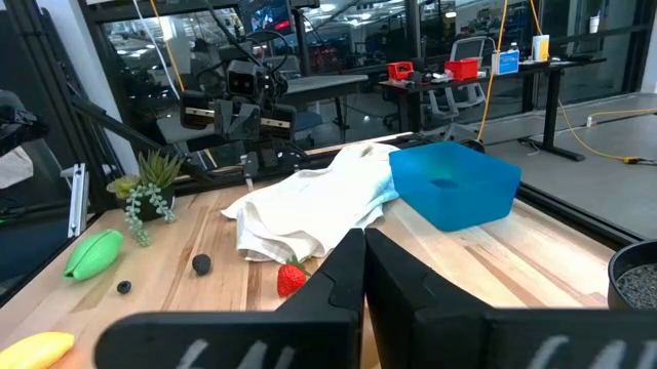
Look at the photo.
Input: What distance separates the surface at (418, 60) from the camera?
[1] 2.84m [2] 5.20m
Output: 1
Input: From the camera, how far is the surface at (296, 89)?
[1] 1.25m [2] 0.76m
Output: 1
Input: Is it the surface at (273, 26) or the surface at (351, 122) that's closer to the camera?
[1] the surface at (273, 26) [2] the surface at (351, 122)
Output: 1
Input: distance the surface at (610, 109) and the surface at (418, 60)
[1] 3.06m [2] 1.51m
Output: 1
